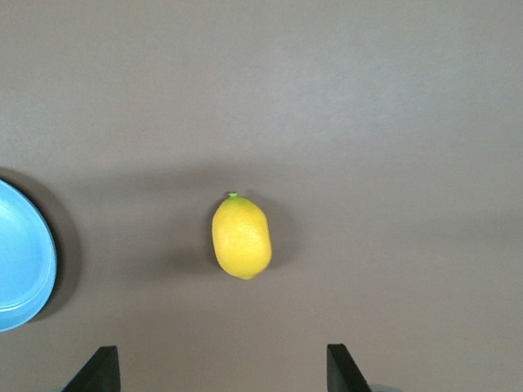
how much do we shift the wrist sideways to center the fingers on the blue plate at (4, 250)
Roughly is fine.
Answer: Maybe 27 cm to the left.
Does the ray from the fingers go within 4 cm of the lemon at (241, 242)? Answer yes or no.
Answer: Yes
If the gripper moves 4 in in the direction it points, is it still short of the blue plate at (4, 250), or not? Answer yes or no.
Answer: Yes
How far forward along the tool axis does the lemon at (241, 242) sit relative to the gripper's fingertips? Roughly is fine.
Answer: Approx. 19 cm.
